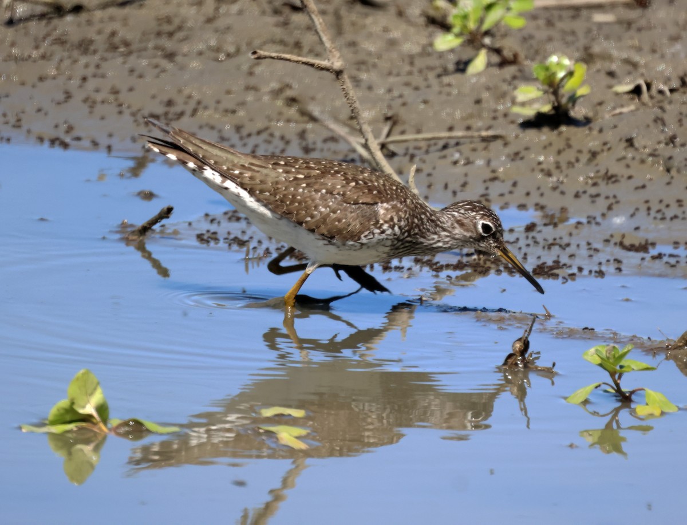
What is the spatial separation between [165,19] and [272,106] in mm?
3430

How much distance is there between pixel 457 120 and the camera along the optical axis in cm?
1374

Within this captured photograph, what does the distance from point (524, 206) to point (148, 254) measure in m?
4.50

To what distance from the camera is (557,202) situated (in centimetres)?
1177

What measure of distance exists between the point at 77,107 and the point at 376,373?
9.76m

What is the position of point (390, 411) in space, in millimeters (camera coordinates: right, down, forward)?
(310, 976, 6387)

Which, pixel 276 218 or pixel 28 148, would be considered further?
pixel 28 148

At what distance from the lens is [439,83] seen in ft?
48.1

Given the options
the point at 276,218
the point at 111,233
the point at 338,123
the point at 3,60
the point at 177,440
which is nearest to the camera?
the point at 177,440

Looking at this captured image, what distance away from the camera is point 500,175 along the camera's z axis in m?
12.4

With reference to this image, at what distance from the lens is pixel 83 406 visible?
5520 mm

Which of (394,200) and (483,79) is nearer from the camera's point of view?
(394,200)

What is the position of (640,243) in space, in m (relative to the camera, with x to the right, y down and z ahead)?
(3.24, -0.21, 10.62)

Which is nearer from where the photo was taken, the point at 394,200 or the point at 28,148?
the point at 394,200

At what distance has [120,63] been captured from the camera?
16.0 metres

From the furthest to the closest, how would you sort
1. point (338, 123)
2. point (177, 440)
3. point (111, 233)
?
point (338, 123)
point (111, 233)
point (177, 440)

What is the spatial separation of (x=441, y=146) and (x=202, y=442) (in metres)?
8.48

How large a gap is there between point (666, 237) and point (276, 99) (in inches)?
258

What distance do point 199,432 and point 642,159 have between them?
8.14 meters

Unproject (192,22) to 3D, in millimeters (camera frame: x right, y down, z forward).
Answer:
(-2604, -4135, 16750)

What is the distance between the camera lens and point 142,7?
17141mm

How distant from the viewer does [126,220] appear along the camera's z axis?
36.9ft

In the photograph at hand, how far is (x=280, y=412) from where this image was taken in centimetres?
608
